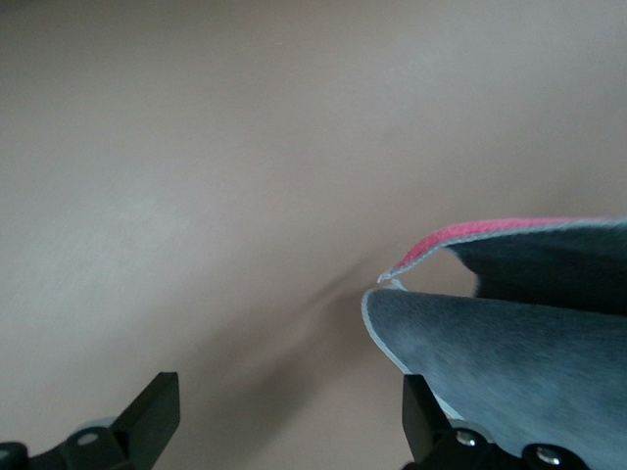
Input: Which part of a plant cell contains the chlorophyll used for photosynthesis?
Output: Chlorophyll is contained in the chloroplasts.
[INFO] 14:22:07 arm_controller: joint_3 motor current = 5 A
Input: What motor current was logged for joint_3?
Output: The logged motor current for joint_3 was 5 A.
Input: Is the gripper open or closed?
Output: The gripper is open, with its two fingers apart.
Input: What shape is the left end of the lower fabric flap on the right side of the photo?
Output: The left end of the lower flap is rounded.
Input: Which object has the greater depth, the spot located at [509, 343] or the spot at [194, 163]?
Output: The spot at [194, 163] is further away.
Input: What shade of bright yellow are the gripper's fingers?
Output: The gripper's fingers are not yellow; they are black.
